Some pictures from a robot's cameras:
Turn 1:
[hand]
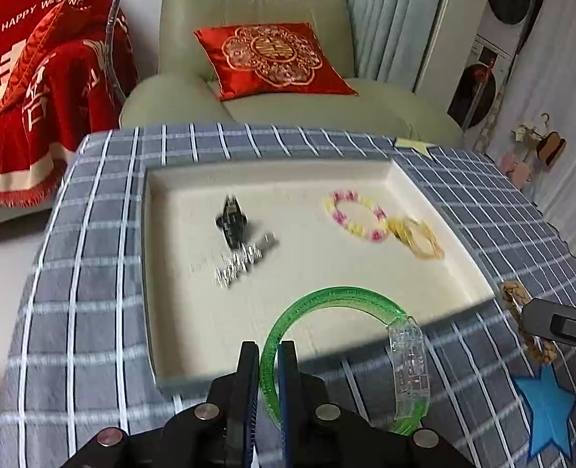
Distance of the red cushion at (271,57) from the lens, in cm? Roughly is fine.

84 cm

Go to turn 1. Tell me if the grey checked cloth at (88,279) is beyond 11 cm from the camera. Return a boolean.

true

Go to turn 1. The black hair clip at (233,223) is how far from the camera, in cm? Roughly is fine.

26 cm

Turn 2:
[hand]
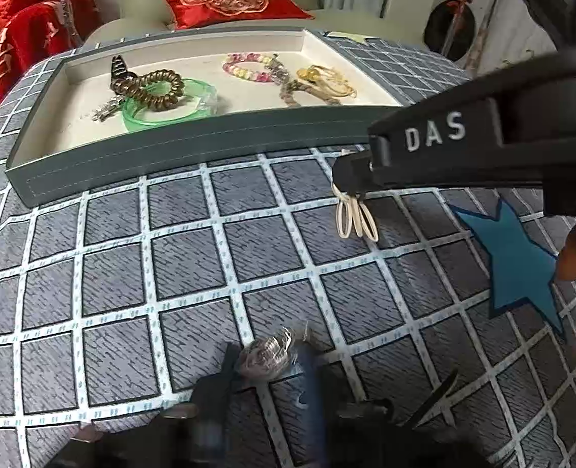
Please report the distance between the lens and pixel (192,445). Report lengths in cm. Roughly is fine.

7 cm

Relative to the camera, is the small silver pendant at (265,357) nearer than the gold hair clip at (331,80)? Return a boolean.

true

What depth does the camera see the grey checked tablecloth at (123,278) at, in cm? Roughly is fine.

14 cm

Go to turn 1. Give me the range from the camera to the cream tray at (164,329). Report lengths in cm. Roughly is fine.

20 cm

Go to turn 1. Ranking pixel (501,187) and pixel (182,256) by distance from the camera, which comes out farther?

pixel (501,187)

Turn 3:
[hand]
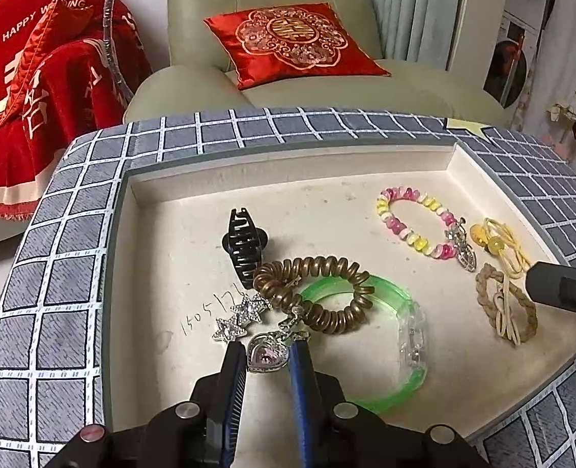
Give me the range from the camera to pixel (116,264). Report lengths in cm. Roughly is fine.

15 cm

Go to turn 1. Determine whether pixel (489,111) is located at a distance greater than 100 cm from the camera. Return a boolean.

true

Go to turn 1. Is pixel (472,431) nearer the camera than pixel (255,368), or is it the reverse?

pixel (255,368)

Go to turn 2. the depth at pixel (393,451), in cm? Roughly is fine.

6 cm

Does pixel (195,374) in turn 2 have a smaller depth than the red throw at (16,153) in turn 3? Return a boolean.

true

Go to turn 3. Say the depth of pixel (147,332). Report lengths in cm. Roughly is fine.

15 cm

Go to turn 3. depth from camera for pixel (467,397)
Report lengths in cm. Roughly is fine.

13 cm

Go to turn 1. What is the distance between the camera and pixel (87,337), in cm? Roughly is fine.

19 cm

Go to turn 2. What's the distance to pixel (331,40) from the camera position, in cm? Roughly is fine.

43 cm

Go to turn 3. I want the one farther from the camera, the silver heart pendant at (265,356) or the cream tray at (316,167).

the cream tray

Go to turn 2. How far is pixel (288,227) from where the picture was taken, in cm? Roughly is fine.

17 cm

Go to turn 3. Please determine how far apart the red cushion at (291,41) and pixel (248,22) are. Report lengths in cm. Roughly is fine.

16 cm

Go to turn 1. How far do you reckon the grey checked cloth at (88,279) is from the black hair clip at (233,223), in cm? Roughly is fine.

13 cm

